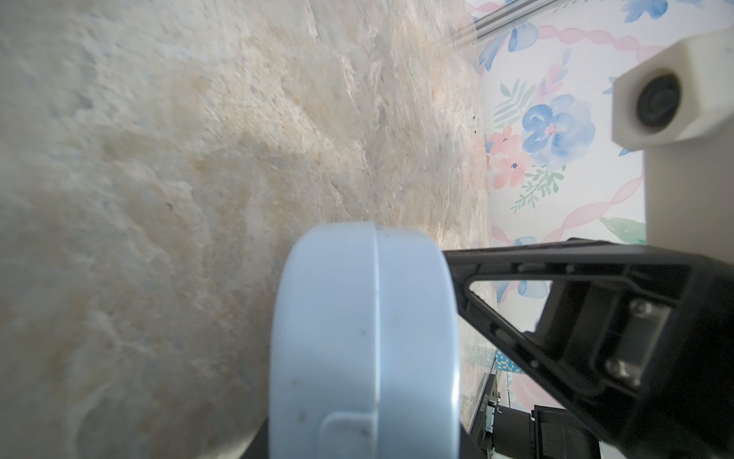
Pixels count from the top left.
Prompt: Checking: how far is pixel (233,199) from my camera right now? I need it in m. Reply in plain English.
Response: It's roughly 0.100 metres from the lens.

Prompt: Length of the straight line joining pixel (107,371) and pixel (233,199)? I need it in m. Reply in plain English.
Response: Around 0.060 metres.

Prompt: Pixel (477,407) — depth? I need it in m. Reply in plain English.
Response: 0.399 metres.

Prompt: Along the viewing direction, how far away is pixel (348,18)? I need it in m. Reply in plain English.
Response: 0.176 metres, roughly.

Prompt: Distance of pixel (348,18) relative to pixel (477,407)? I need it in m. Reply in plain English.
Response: roughly 0.488 metres

